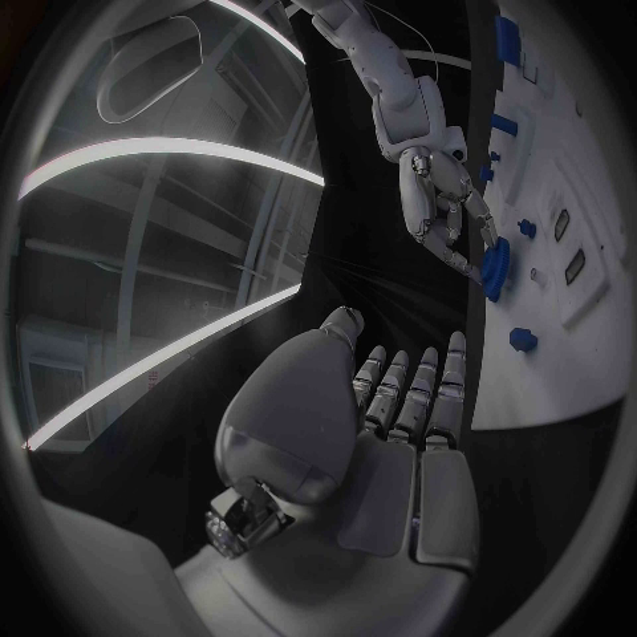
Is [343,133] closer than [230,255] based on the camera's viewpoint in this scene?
Yes

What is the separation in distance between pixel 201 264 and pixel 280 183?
1.520m

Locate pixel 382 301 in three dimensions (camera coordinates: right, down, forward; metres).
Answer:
(0.380, -0.089, 1.101)

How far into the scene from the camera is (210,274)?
81.53 inches

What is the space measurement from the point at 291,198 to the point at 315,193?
0.659 metres

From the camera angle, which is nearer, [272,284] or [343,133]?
[343,133]

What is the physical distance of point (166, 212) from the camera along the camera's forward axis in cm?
133.8

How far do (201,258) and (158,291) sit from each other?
0.621 metres

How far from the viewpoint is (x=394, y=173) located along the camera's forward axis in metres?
1.144

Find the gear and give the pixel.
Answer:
[493, 266]

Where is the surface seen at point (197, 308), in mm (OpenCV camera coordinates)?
(-1675, -119, 2114)

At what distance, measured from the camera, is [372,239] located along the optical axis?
1282 mm

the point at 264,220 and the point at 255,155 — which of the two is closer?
the point at 255,155

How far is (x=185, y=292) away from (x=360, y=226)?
214.7cm

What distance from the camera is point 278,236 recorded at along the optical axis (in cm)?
267.1

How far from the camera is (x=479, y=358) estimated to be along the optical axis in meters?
0.191

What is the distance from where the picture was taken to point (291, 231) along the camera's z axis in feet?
9.424

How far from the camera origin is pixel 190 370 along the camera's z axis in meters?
0.741
